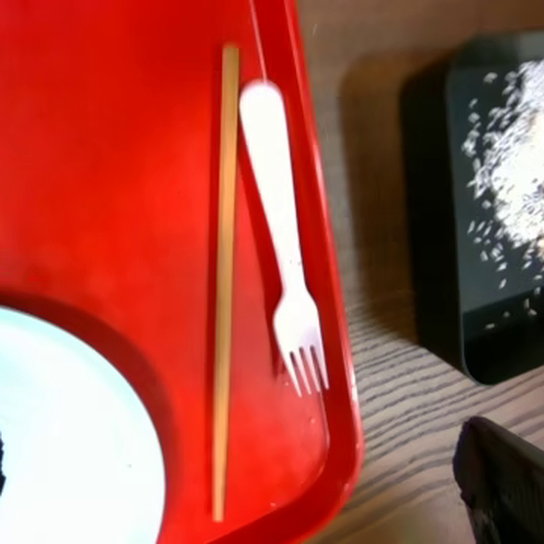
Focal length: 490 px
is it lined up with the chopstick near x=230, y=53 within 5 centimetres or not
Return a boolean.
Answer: false
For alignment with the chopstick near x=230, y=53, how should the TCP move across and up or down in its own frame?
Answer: 0.1 centimetres right / 6.3 centimetres up
